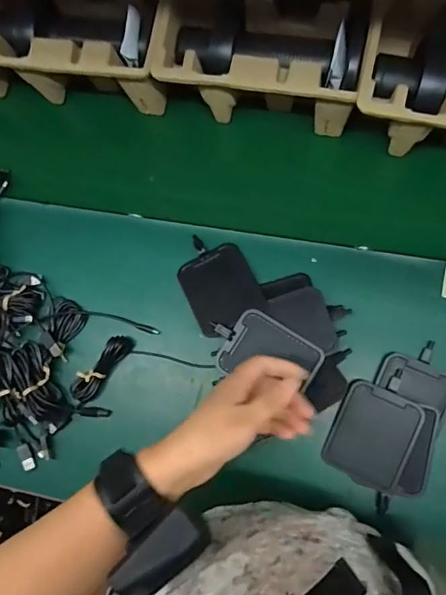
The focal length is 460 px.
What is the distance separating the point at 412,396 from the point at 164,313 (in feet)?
0.953

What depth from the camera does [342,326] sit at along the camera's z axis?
1.731ft

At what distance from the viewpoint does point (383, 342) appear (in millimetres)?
521

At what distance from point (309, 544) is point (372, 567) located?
0.150 ft

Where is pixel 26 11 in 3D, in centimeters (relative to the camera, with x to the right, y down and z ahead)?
(-22.6, -32.9, 53.4)

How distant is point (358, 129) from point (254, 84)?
6.21 inches

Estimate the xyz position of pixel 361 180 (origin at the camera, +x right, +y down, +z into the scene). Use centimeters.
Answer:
(17.9, -15.2, 60.1)

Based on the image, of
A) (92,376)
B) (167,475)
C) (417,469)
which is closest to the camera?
(167,475)

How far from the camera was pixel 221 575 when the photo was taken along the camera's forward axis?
32.4 cm

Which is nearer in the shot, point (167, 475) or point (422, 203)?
point (167, 475)

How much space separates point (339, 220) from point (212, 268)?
204mm

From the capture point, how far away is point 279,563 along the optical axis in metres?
0.324

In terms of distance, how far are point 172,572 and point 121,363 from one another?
0.286 metres

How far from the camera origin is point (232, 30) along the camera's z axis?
1.601 feet

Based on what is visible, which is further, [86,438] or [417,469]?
[86,438]

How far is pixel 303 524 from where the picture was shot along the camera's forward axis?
1.207ft

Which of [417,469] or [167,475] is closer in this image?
[167,475]

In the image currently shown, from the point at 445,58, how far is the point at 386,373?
0.324m

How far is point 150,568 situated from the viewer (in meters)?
0.303

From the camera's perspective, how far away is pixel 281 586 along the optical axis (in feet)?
1.002

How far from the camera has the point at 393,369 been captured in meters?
0.507

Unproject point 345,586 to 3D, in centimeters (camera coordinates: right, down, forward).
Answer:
(7.6, 18.0, 28.9)

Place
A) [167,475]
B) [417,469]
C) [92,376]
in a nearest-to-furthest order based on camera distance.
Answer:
[167,475] < [417,469] < [92,376]
